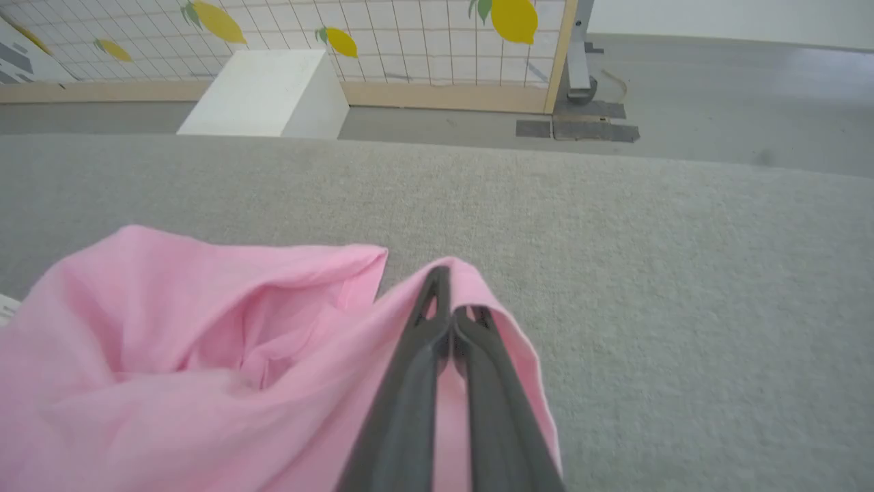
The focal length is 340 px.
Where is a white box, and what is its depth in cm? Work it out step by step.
Pixel: (266, 92)
Opposite edges: (206, 90), (344, 95)
Apparent size = √((344 - 206)² + (95 - 90)²) = 138 px
Actual size ≈ 27.7 cm
Distance = focal length × actual size / apparent size = 340 × 27.7 / 138 = 68.2 cm
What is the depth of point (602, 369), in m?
0.15
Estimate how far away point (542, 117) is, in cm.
74.0
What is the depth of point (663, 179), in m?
0.22
